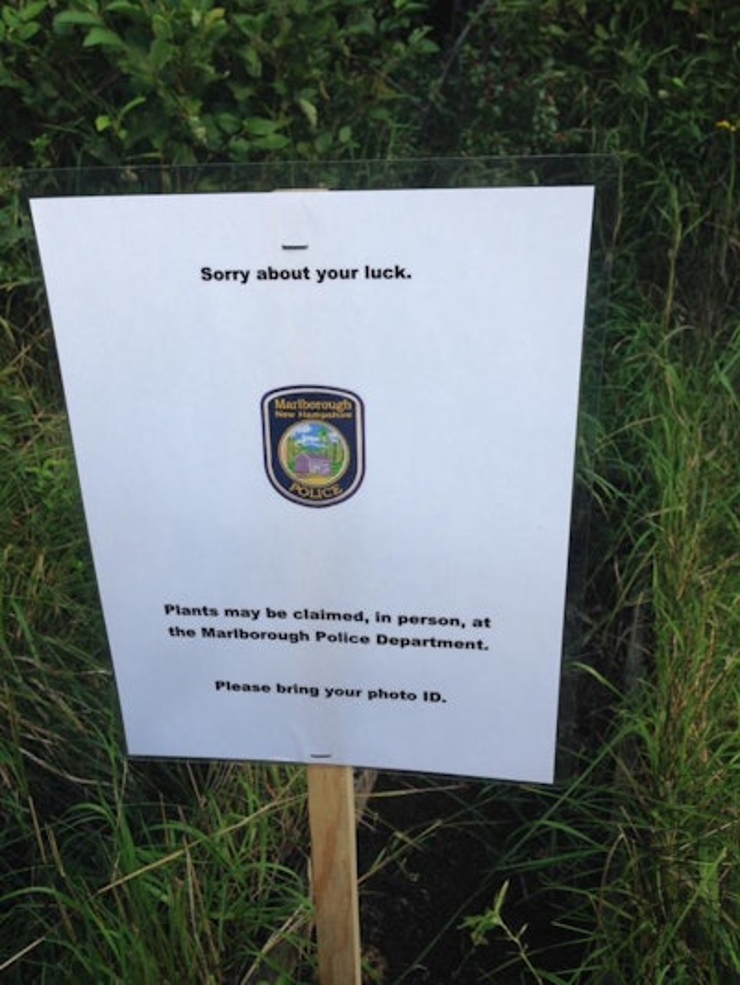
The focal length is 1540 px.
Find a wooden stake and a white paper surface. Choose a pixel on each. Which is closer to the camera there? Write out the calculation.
Wooden stake: at (335, 873), depth ~ 80.4 cm
White paper surface: at (415, 503), depth ~ 72.9 cm
Comparison: 72.9 < 80.4
Closer to the camera: white paper surface
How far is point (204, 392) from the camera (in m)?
0.725
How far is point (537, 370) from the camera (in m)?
0.699
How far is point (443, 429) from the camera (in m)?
0.713
